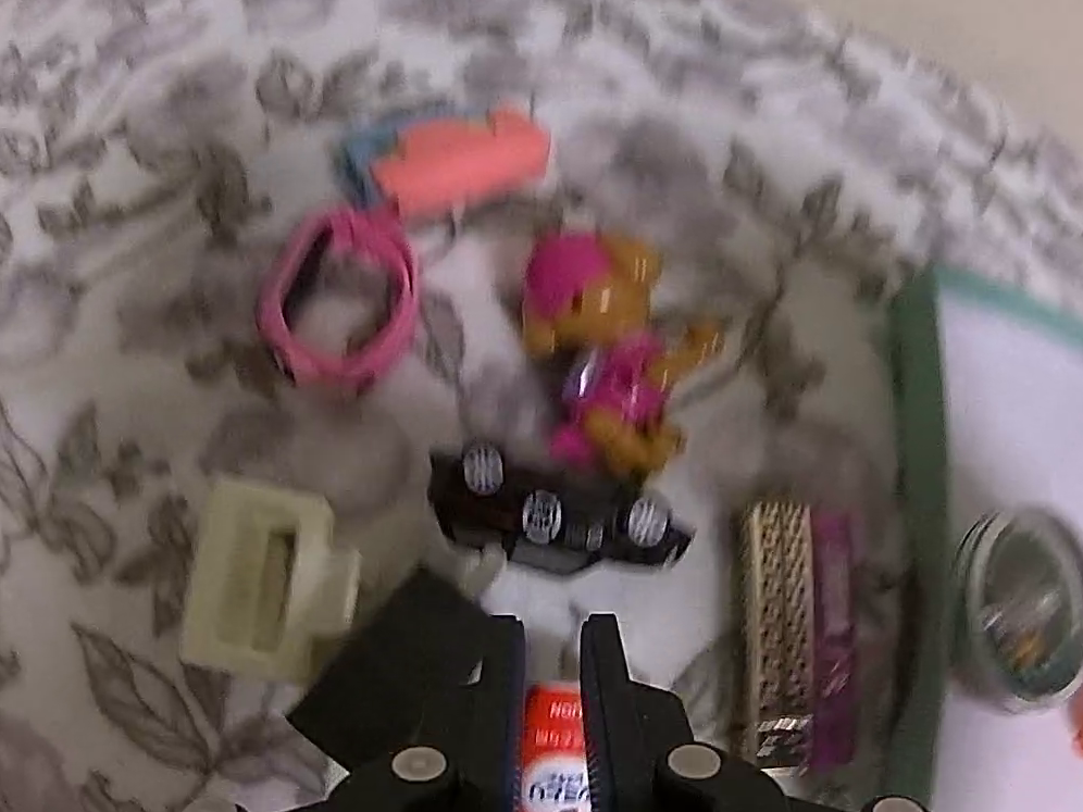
Q1. Moving the pink watch only sideways to close the gap with the figurine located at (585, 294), does it go right or left?
A1. right

Q2. Poking the pink watch so it drifts away from the figurine: left or right side, as the camera sees it?
A2. right

